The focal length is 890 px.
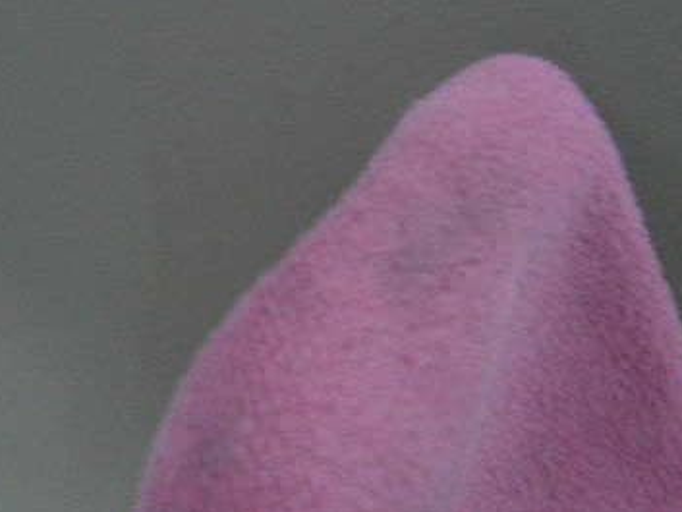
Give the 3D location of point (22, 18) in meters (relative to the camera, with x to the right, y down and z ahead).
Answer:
(-0.062, -0.046, 0.167)

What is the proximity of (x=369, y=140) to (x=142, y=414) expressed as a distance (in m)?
0.07

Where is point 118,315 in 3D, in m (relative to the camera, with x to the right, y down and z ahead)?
(-0.045, 0.012, 0.179)

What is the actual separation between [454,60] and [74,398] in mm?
102

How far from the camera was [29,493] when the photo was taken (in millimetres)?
186

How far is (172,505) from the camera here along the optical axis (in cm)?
13.1

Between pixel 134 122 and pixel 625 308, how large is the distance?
98 millimetres

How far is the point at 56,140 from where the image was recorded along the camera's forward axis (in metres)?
0.17

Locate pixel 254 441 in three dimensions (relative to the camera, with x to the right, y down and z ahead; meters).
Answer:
(-0.012, 0.026, 0.129)

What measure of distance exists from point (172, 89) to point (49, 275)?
4.6 cm

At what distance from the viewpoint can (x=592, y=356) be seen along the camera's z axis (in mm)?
171

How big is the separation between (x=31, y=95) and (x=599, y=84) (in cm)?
10.9

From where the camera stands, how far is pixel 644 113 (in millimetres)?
174

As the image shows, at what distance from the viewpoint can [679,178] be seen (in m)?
0.18

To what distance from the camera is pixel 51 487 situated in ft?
0.61

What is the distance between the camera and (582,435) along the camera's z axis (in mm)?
174

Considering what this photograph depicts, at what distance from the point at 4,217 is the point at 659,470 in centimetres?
13.5

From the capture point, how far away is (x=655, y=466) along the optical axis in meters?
0.18
